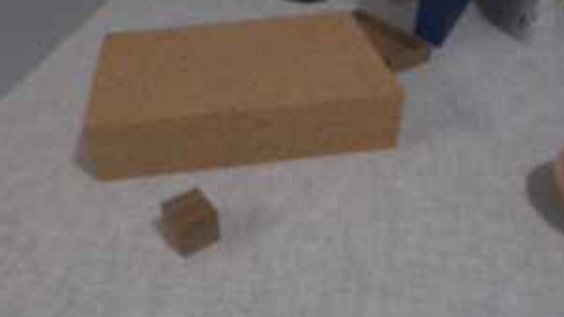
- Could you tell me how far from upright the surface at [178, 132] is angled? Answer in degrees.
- 0°
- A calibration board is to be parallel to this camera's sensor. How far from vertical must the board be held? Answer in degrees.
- 40°
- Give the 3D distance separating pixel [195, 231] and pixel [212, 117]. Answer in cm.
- 7.7cm
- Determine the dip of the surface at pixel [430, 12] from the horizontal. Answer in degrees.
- 90°
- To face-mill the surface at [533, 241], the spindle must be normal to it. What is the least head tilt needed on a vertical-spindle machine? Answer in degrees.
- 0°
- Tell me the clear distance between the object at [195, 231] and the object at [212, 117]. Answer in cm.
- 4.1cm
